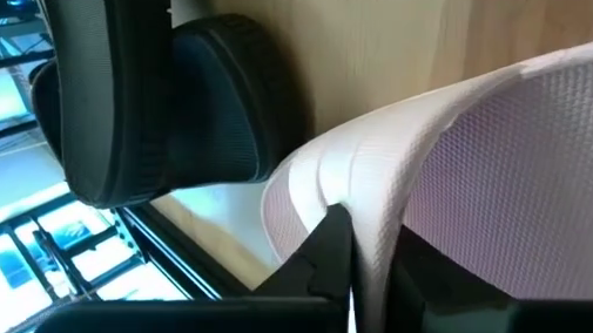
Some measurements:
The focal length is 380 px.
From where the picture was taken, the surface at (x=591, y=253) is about 4.3 inches away.
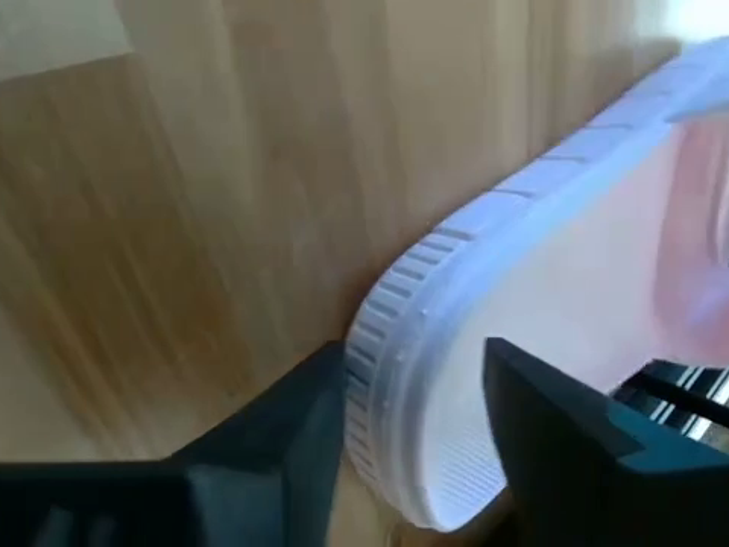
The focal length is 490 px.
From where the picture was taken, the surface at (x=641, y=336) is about 8.4 inches away.
